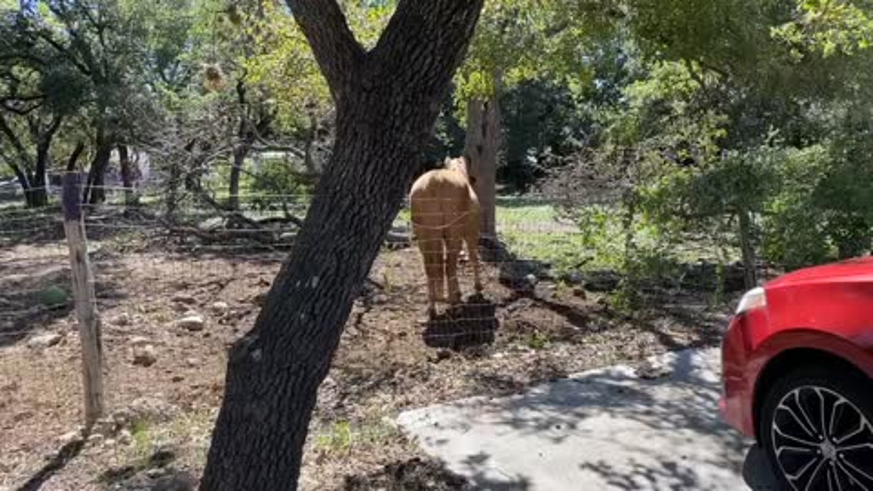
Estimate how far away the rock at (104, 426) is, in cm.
495.5
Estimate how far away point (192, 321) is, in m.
7.289
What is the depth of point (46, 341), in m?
6.969
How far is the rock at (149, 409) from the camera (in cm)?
523.0
